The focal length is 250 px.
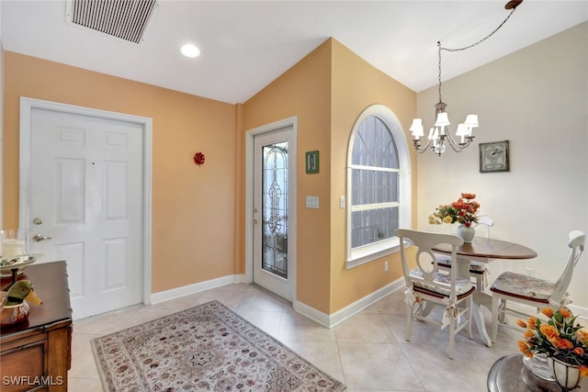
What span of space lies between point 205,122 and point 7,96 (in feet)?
5.42

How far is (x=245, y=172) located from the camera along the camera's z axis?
338 cm

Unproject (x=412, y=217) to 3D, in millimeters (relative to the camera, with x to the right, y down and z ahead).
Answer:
(1740, 311, 3701)

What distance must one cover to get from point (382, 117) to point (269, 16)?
1.80 m

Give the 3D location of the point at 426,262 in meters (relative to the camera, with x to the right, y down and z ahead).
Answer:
(1.99, 0.99, 3.76)

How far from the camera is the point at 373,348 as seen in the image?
2.07 meters

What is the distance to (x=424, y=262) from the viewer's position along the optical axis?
378cm

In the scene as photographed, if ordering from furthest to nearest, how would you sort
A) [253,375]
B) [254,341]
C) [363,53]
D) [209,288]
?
1. [209,288]
2. [363,53]
3. [254,341]
4. [253,375]

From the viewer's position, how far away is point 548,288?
2062 millimetres

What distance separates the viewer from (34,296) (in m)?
0.94

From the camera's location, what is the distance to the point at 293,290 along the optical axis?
2.76 metres

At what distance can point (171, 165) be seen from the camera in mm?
2895

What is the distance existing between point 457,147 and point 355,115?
172 centimetres

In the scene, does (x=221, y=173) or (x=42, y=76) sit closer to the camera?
(x=42, y=76)

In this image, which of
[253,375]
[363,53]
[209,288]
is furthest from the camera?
[209,288]

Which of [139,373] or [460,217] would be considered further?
[460,217]

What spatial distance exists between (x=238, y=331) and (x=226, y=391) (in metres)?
0.66

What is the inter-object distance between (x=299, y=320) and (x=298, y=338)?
29cm

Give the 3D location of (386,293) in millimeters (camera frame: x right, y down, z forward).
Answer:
(1143, 1206, 3109)

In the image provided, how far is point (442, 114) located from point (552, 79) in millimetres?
1607

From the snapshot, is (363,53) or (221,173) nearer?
(363,53)

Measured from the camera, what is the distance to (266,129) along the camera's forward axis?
10.1 ft

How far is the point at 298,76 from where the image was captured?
2.66 m
